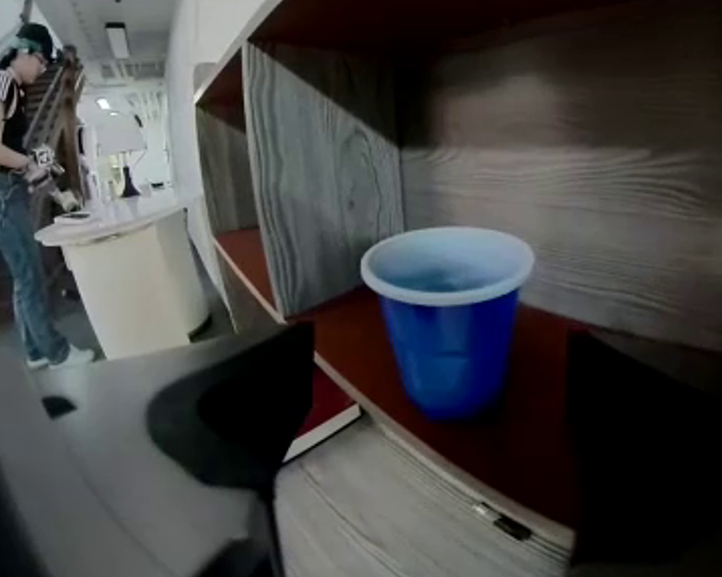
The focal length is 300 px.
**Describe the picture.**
A gripper faces a blue container with a pale rim on a reddish-brown shelf, with a person standing by a white counter in the background.

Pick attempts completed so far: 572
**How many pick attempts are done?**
572 pick attempts

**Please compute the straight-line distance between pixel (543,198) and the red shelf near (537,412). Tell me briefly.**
Approximately 0.129 meters.

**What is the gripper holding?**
Nothing visible.

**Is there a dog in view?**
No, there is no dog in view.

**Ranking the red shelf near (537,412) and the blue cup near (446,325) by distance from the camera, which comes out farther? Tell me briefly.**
That's the red shelf.

